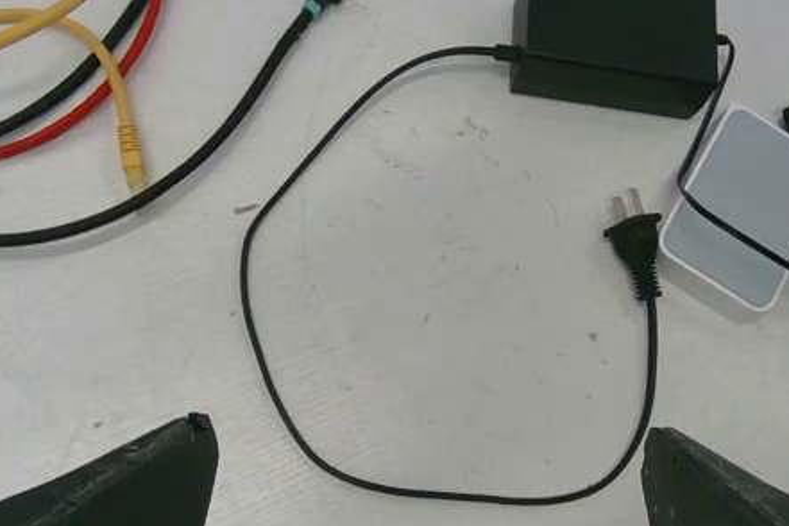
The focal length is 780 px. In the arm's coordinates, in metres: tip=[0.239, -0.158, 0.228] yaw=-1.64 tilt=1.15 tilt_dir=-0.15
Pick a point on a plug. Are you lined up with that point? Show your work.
Plug: pixel (632, 233)
Going straight down, the gripper lands at: (359, 505)
Gap right in the picture ≈ 0.131 m
Gap up in the picture ≈ 0.137 m
Picture right, in the arm's axes = (cos(yaw), sin(yaw)) = (cos(-1.64), sin(-1.64)) = (-0.069, -0.998)
Picture up, in the arm's axes = (-sin(yaw), cos(yaw)) = (0.998, -0.069)
Move = gap right × picture right + gap up × picture up = 0.131 × (-0.069, -0.998) + 0.137 × (0.998, -0.069) = (0.128, -0.140) m
Goal = tip + move = (0.239, -0.158) + (0.128, -0.140) = (0.367, -0.298) m
Distance to move = √(0.128² + (-0.140)²) = 0.190 m
Lined up (within 0.02 m)? 0.190 ≥ 0.02, so no
